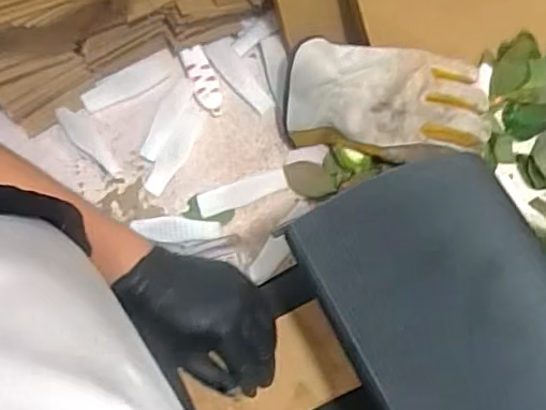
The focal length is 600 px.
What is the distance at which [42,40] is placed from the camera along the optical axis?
537 millimetres

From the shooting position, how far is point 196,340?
1.441ft

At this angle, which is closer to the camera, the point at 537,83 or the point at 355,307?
the point at 355,307

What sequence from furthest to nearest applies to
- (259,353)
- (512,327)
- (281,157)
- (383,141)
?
1. (281,157)
2. (383,141)
3. (259,353)
4. (512,327)

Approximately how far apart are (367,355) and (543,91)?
38.4cm

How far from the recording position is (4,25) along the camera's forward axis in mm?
454

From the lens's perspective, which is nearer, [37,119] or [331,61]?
[331,61]

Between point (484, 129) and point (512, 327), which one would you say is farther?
point (484, 129)

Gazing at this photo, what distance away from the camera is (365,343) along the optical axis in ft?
1.167

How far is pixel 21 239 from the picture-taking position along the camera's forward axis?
0.292 metres

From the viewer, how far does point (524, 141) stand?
58.5cm

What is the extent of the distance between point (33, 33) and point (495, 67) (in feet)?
1.407

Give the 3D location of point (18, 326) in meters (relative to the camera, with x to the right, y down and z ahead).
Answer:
(-0.107, 0.052, 0.260)

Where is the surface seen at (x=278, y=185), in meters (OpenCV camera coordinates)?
(0.006, -0.019, 0.592)

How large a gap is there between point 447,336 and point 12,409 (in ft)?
0.760

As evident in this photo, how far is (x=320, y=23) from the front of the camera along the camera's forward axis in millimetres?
608

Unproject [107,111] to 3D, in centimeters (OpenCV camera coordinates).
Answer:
(-16.6, -9.5, 62.7)

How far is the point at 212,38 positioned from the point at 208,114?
3.27 inches

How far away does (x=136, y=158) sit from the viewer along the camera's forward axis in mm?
612

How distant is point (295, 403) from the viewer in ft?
1.592

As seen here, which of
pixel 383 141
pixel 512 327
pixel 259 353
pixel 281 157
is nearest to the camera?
pixel 512 327

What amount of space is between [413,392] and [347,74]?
313mm

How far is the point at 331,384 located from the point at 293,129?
0.805 feet
